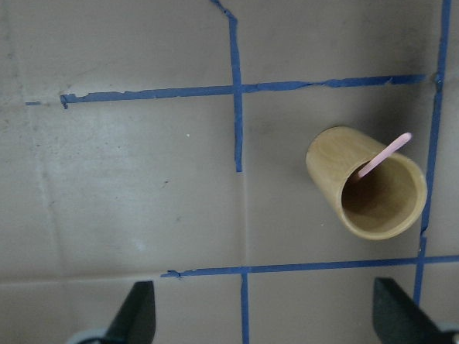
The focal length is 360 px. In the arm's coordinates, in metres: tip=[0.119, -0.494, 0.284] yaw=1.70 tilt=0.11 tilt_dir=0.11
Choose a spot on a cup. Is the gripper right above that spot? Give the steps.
Cup: pixel (377, 206)
Spot straight below the gripper: (246, 158)
Error right in the picture ≈ 0.135 m
Error up in the picture ≈ -0.038 m
Picture right, in the arm's axes = (cos(yaw), sin(yaw)) = (cos(1.70), sin(1.70)) = (-0.129, 0.992)
Picture up, in the arm's axes = (-sin(yaw), cos(yaw)) = (-0.992, -0.129)
Move = error right × picture right + error up × picture up = 0.135 × (-0.129, 0.992) + (-0.038) × (-0.992, -0.129) = (0.020, 0.139) m
Target = tip + move = (0.119, -0.494) + (0.020, 0.139) = (0.139, -0.355) m
Length of the move = √(0.020² + 0.139²) = 0.140 m
Lined up (within 0.02 m)? 0.140 ≥ 0.02, so no
